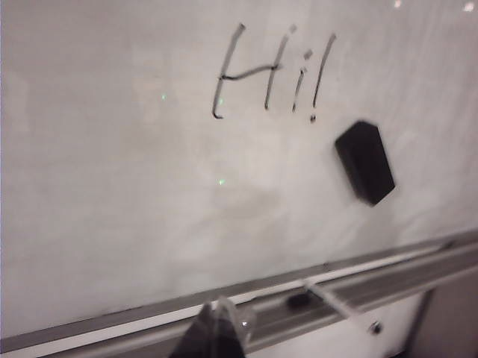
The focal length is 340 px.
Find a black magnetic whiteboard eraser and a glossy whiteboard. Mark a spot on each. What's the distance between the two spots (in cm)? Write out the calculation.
Black magnetic whiteboard eraser: pixel (365, 162), depth ≈ 44.4 cm
Glossy whiteboard: pixel (112, 171), depth ≈ 32.0 cm
Offset across the image ≈ 28.3 cm
Depth offset = 44.4 − 32.0 = 12.4 cm
Total distance = √(offset across the image² + depth offset²) = √(28.3² + 12.4²) = 30.9 cm
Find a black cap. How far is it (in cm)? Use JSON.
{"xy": [299, 300], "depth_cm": 49.4}
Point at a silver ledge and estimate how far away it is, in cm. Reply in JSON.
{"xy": [351, 288], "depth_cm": 52.6}
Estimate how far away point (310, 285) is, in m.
0.510
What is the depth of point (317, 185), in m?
0.453
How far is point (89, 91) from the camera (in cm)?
28.4
